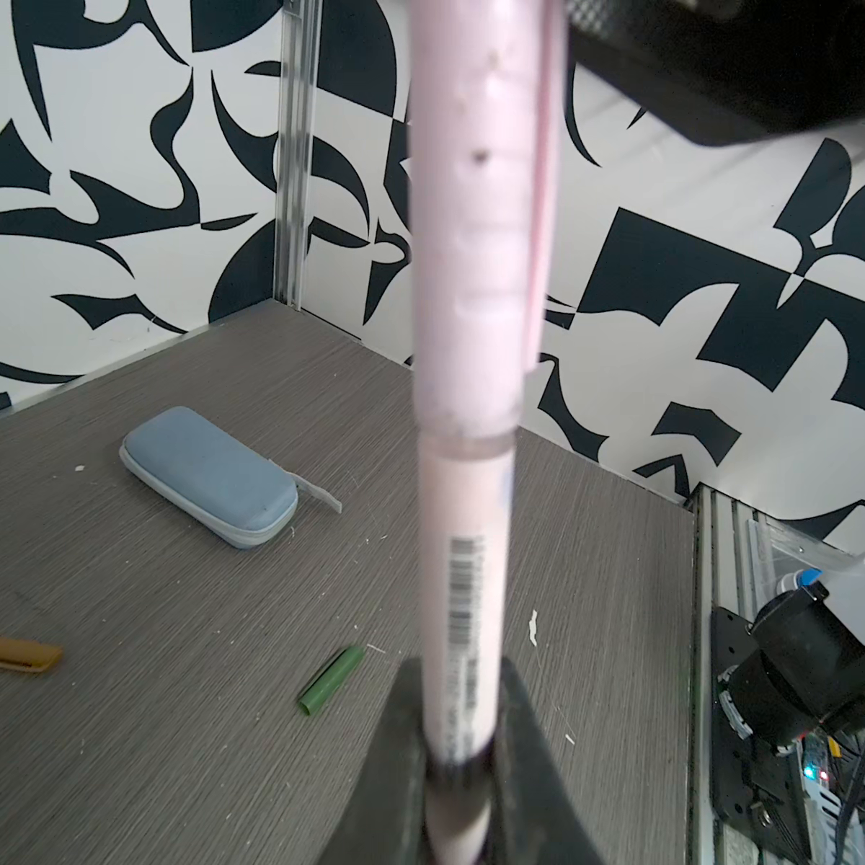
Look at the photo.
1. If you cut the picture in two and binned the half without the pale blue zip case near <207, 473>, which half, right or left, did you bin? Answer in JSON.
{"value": "right"}
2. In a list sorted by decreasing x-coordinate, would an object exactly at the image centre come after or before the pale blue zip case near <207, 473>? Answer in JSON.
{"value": "before"}
